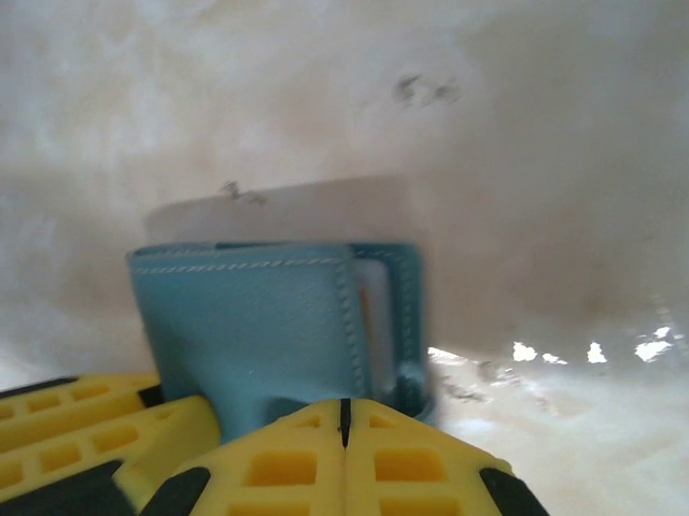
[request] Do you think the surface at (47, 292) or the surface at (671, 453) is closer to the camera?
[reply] surface at (671, 453)
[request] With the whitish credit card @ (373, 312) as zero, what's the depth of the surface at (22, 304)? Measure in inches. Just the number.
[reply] 2.4
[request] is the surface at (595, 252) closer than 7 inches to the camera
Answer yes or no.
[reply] yes
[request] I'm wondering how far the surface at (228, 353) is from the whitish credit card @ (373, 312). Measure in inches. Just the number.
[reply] 1.6
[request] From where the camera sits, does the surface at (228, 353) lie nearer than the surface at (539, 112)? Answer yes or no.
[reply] no
